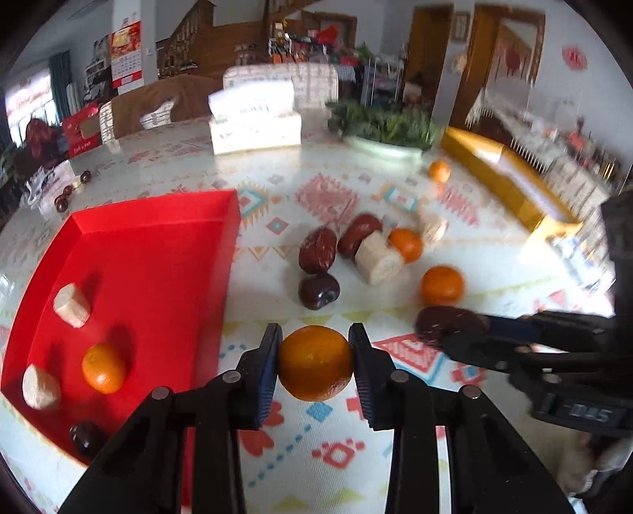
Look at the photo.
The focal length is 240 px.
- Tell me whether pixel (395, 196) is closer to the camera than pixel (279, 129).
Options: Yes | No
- Yes
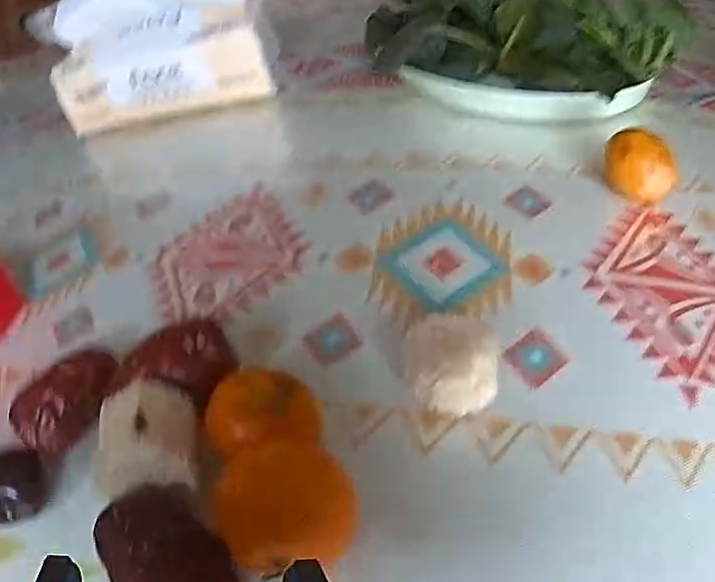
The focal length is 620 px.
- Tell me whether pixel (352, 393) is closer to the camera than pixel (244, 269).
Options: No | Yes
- Yes
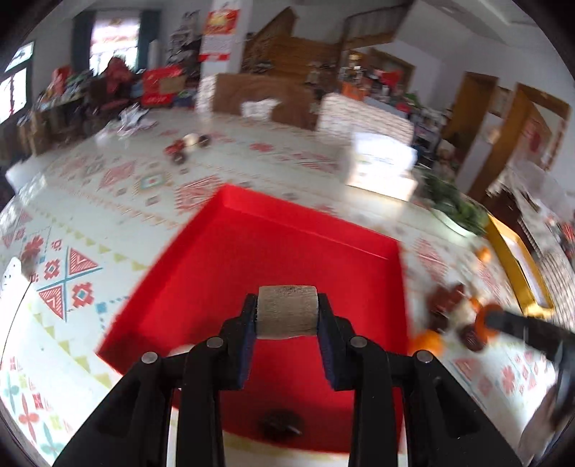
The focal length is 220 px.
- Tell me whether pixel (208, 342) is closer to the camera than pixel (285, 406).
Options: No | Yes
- Yes
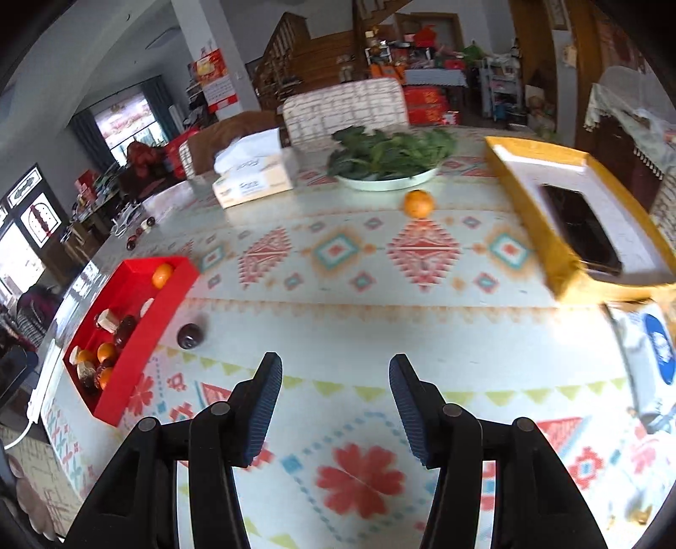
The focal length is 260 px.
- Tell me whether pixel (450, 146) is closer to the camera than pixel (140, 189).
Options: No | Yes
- Yes
